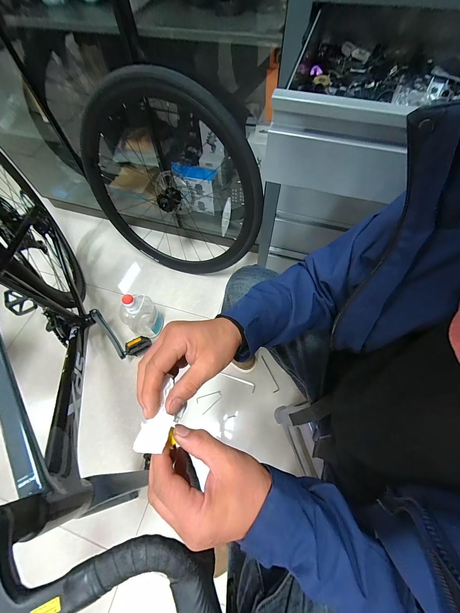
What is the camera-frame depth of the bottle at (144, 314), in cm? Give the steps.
Edge pixels: (141, 294), (141, 336)
Actual size across the view ≈ 15.5 cm
Size in the image = 336 − 294 = 42 px
Focal length ≈ 240 px
Distance from the camera = focal length × actual size / size in the image = 240 × 15.5 / 42 = 88.6 cm
